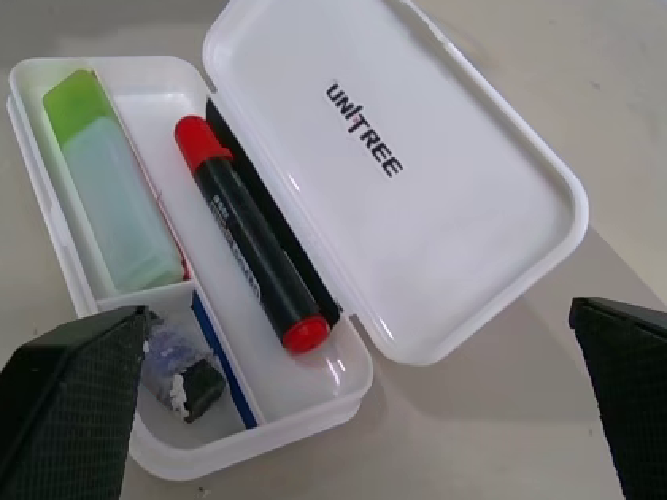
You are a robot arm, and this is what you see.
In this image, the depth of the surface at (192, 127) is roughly 27 centimetres.
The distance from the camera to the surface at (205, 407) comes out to 19 centimetres.
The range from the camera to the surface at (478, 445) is 22 centimetres.
